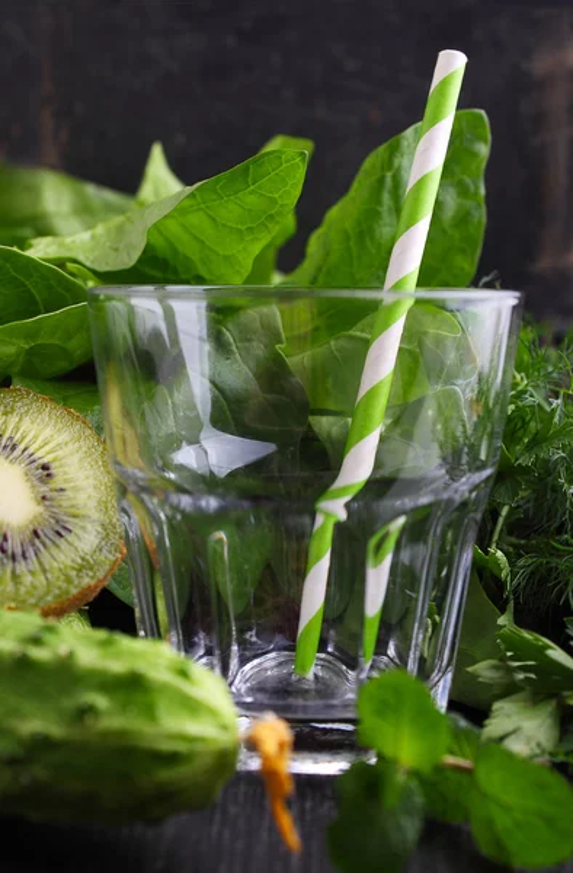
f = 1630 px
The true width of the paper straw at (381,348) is 0.5cm.
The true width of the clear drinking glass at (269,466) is 10.0cm.
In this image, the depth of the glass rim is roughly 32.2cm.
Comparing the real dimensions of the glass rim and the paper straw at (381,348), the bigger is the paper straw.
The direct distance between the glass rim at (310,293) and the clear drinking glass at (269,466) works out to 3.8cm.
